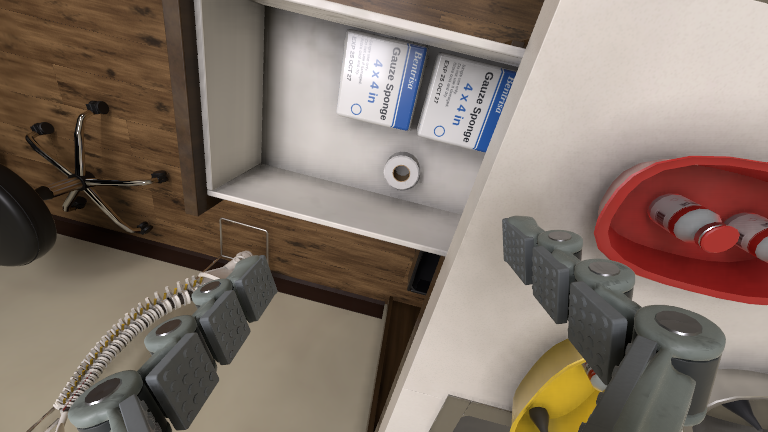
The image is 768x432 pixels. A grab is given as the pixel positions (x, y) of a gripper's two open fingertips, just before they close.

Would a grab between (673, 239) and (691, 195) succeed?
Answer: Yes

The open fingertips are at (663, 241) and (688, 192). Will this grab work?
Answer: Yes

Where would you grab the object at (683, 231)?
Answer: [[655, 241], [713, 192]]

